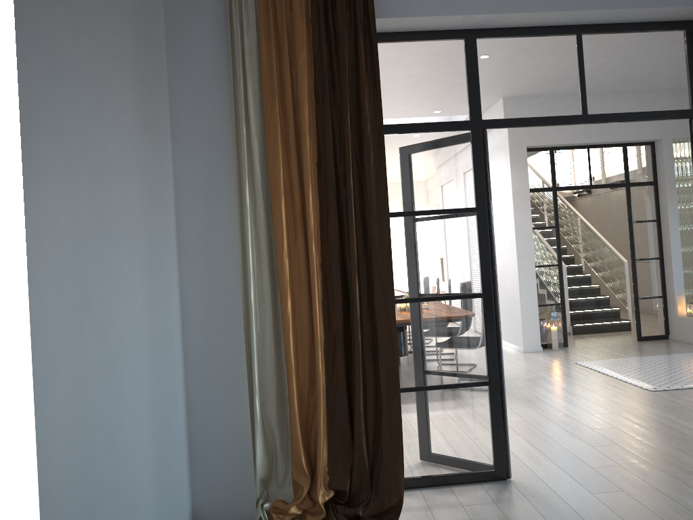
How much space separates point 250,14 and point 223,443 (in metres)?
2.34

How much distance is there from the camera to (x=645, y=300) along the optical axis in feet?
26.8

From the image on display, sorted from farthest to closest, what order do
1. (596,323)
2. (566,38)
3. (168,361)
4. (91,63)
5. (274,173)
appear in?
(596,323)
(566,38)
(274,173)
(168,361)
(91,63)

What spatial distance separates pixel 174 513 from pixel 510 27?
325 cm

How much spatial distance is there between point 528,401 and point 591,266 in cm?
571

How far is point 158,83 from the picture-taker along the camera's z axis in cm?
306

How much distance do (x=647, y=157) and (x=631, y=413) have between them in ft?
15.3

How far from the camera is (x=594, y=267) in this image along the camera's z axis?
1022 centimetres

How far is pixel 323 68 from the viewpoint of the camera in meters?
3.24

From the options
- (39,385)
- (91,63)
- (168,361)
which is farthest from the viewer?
(168,361)

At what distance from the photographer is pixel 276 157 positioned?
321cm

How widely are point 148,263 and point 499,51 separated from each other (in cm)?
241

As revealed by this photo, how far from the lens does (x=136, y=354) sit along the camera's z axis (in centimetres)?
238

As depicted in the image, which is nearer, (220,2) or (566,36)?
(220,2)

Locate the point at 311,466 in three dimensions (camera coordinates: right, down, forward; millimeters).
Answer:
(-184, 1172, 3162)

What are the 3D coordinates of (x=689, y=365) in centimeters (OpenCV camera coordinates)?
(359, 127, 628)

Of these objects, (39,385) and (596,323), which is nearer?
(39,385)

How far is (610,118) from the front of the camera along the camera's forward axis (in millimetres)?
3655

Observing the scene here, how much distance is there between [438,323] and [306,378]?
882 millimetres

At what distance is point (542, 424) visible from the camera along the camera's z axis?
15.2ft

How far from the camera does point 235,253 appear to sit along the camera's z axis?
328cm

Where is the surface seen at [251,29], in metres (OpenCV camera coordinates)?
(-0.52, -1.17, 3.28)
